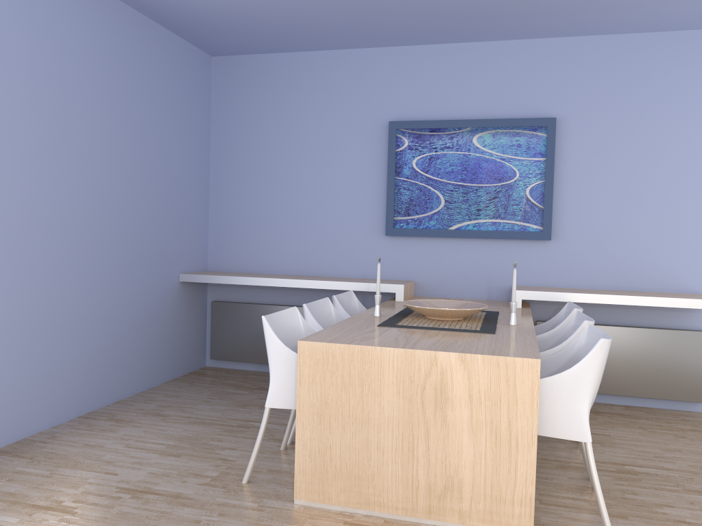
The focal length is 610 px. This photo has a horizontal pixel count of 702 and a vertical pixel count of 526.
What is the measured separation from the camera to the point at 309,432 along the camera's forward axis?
2.62 metres

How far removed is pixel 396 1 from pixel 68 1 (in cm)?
199

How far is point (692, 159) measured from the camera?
14.1 ft

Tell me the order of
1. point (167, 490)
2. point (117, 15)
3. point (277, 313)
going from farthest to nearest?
point (117, 15) → point (277, 313) → point (167, 490)

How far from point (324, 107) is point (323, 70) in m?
0.30

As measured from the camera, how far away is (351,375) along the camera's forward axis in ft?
8.42

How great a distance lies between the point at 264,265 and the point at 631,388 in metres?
3.01

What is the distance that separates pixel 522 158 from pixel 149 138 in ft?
9.00

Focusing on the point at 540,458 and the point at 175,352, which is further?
the point at 175,352

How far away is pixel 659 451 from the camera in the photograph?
3467 mm

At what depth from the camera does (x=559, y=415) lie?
98.4 inches

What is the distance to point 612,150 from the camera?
443 cm

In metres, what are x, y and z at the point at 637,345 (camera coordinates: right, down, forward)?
(2.05, 0.59, 4.35)

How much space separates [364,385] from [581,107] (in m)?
3.03

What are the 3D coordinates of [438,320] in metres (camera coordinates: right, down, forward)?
(0.49, 0.32, 3.39)

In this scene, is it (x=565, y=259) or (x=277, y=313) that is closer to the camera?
(x=277, y=313)

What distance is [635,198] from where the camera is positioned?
173 inches

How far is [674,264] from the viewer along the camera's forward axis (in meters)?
4.35

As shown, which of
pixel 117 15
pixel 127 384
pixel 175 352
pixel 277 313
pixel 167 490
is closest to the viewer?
pixel 167 490

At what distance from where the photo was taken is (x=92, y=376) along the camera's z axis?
392cm

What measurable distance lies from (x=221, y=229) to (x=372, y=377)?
3085 millimetres

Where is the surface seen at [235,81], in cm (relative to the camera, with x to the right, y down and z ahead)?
(-99, -156, 520)

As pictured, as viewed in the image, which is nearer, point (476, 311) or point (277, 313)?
point (277, 313)
